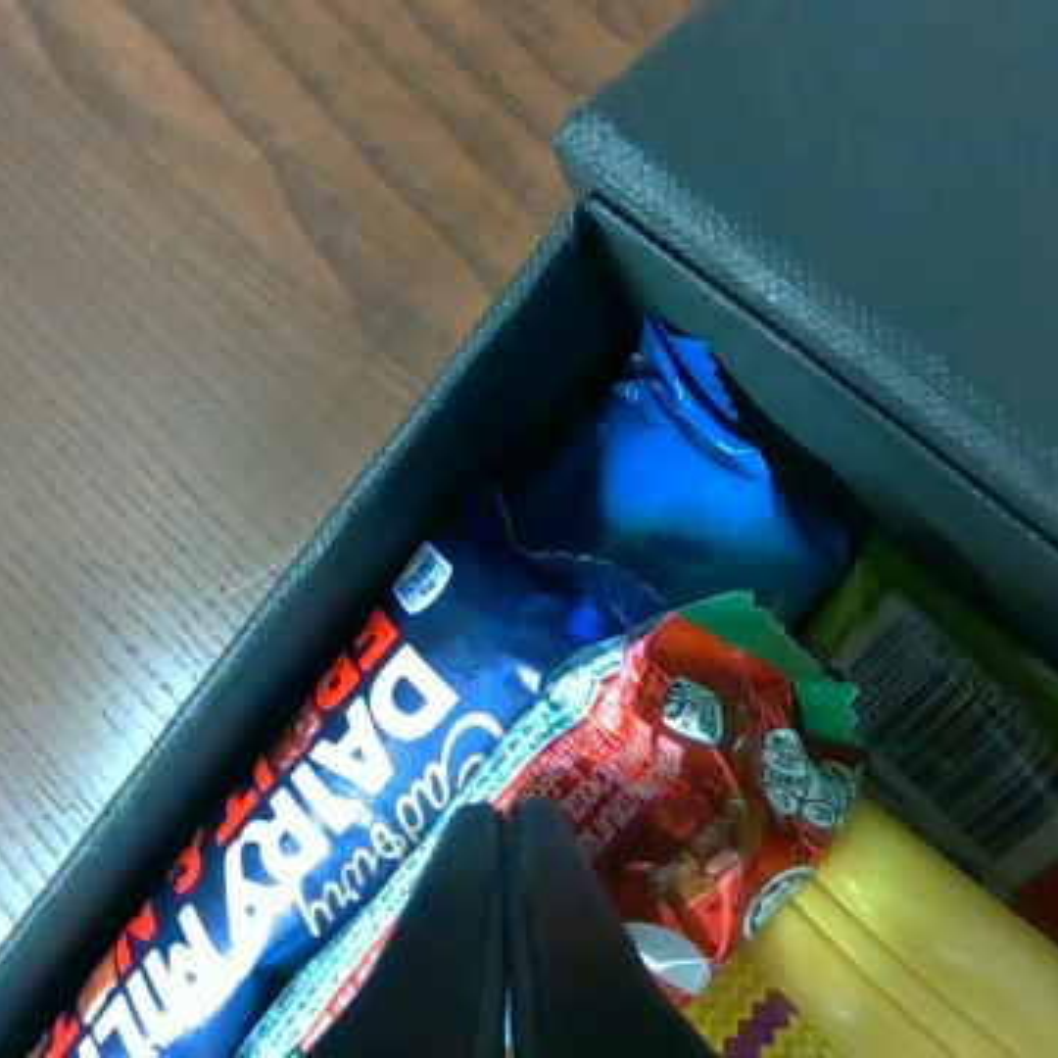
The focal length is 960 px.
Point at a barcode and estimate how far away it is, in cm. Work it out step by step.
Position in the image: (950, 733)
Edge pixels: (847, 647), (1046, 825)
Apparent span = √((1046 - 847)² + (825 - 647)²) = 267 px
Real span ≈ 3.5 cm
Distance from the camera = focal length × real span / apparent span = 960 × 3.5 / 267 = 12.6 cm
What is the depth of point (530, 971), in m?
0.064
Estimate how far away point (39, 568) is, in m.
0.199
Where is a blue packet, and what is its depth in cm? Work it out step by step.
Position in the image: (486, 615)
Edge pixels: (272, 753), (394, 872)
Apparent span = √((394 - 272)² + (872 - 753)²) = 170 px
Real span ≈ 2.1 cm
Distance from the camera = focal length × real span / apparent span = 960 × 2.1 / 170 = 11.9 cm
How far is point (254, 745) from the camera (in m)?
0.119
